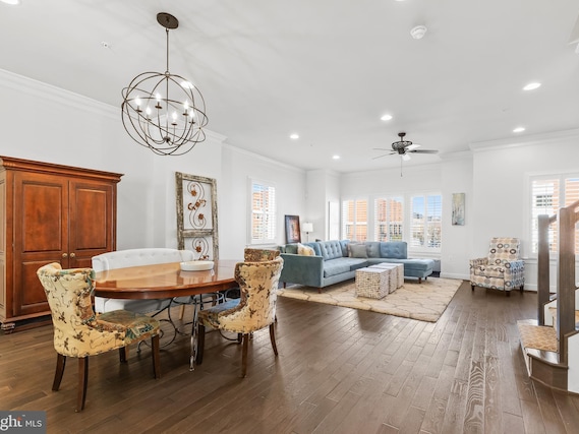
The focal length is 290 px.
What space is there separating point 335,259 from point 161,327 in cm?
446

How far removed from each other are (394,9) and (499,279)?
4.89 meters

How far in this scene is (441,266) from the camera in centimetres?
700

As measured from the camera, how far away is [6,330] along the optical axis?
3327 mm

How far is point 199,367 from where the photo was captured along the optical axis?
102 inches

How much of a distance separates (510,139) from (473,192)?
1.22 metres

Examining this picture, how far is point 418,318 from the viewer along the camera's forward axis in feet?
12.5

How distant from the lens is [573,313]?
6.84 feet

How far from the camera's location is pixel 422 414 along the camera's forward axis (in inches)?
73.7

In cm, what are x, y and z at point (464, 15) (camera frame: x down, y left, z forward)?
(-169, -147, 237)

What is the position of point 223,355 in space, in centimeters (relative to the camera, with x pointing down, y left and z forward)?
(134, 63, 283)

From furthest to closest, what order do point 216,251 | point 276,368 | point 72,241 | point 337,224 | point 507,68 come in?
1. point 337,224
2. point 216,251
3. point 72,241
4. point 507,68
5. point 276,368

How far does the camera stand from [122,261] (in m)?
3.30

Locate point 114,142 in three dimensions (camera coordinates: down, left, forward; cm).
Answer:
(-114, 268, 457)

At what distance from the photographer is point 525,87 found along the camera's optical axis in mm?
3579

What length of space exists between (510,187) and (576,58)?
3.27 meters

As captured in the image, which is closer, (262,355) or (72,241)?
(262,355)

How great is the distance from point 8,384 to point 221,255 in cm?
383

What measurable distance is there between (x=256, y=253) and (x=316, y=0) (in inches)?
107

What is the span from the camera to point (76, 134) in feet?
13.8

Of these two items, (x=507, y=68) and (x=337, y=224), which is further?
(x=337, y=224)

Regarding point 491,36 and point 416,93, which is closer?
point 491,36

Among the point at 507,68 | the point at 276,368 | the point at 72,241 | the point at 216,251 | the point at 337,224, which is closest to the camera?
the point at 276,368
